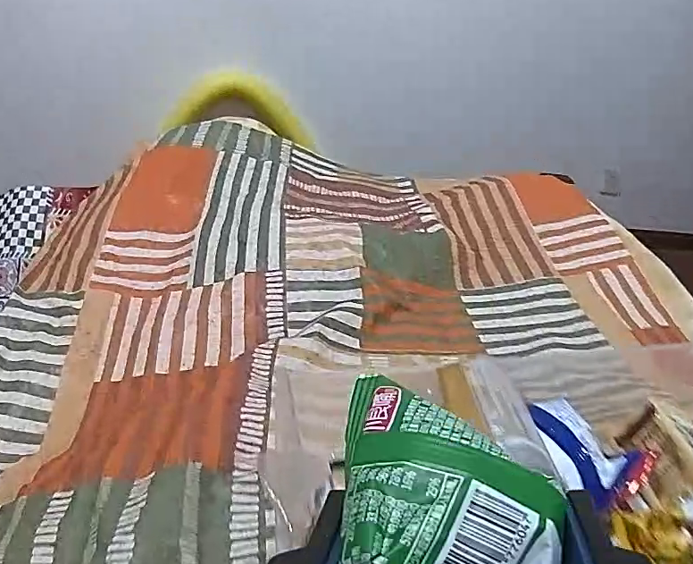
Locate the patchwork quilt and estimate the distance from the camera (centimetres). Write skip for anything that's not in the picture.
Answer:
(177, 415), 36.4 cm
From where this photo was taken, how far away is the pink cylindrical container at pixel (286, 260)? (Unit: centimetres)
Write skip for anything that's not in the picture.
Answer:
skip
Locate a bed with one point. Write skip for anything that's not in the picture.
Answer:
(123, 433)
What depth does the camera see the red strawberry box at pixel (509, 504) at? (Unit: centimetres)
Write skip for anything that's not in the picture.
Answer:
skip
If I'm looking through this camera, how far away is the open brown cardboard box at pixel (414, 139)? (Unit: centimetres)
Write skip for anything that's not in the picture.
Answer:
skip
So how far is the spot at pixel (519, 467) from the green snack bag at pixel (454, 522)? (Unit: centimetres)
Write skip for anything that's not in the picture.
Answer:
Around 2.0 cm.
